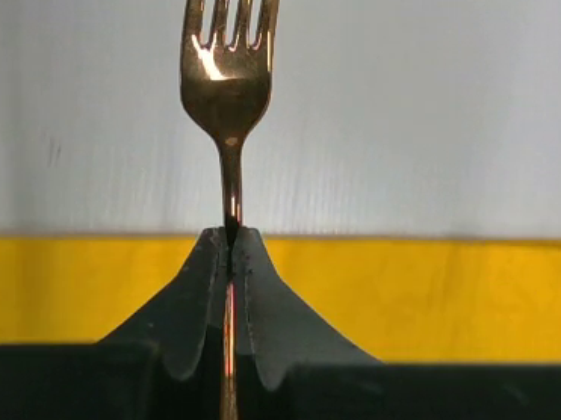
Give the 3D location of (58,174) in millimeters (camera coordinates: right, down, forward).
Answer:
(-102, -16, 264)

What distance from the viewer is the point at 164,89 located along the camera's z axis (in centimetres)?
27.1

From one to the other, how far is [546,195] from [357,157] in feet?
0.40

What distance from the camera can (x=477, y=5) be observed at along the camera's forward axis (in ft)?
1.02

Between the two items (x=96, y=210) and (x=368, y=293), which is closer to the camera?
(x=96, y=210)

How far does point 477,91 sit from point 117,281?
0.695 feet

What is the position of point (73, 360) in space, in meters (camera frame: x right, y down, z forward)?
(-0.012, 0.009, 0.033)

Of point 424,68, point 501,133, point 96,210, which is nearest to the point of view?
point 96,210

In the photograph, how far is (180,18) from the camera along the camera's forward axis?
10.51 inches

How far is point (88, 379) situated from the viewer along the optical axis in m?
0.03

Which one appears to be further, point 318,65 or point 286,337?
point 318,65

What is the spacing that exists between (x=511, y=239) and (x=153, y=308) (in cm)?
29.6

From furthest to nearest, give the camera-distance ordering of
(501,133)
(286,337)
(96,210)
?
(501,133)
(96,210)
(286,337)

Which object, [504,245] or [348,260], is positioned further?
[504,245]

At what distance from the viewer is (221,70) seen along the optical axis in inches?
5.38

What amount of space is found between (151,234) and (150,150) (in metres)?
0.04

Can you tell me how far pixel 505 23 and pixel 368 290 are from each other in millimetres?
161

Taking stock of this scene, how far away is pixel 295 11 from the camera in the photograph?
0.28m

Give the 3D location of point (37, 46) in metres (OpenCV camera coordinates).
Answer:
(-0.108, -0.073, 0.250)

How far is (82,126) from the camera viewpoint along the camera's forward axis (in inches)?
10.35

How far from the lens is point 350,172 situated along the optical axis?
309 mm

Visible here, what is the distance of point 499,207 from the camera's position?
34.2 centimetres

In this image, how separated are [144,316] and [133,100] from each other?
0.20 meters
